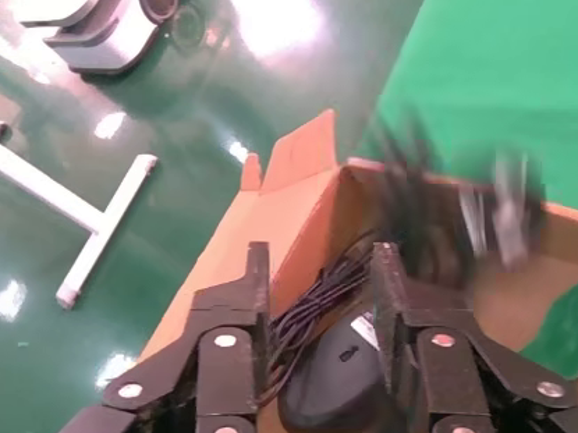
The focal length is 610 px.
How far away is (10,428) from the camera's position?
163.3cm

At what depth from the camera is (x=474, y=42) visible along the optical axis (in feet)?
1.499

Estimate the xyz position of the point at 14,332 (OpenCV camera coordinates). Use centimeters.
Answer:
(-83.8, 35.4, 181.8)

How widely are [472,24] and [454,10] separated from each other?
0.079ft

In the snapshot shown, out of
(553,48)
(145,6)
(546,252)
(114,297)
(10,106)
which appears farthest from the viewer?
(10,106)

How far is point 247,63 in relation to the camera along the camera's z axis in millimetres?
1915

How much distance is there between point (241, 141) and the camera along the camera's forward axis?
1764 millimetres

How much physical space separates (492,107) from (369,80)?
126.7 centimetres

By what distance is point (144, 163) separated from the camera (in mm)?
1860

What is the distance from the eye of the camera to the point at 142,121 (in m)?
2.032

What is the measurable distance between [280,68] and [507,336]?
62.42 inches

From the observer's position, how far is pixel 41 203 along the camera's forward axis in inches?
81.54

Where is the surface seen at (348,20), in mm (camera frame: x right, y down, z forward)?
(173, -567, 1800)

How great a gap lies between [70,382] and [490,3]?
1503 mm

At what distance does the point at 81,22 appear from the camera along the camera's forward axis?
2003 mm

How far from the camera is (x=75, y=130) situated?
7.195ft

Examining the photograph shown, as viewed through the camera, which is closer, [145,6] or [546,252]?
[546,252]

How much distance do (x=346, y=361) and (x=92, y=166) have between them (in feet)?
6.058

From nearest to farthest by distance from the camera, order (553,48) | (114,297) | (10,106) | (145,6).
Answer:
1. (553,48)
2. (114,297)
3. (145,6)
4. (10,106)

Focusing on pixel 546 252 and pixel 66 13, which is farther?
pixel 66 13

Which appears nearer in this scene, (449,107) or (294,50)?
(449,107)

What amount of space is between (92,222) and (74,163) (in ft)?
1.548

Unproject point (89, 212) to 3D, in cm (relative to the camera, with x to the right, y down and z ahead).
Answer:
(-56.3, -1.0, 171.2)
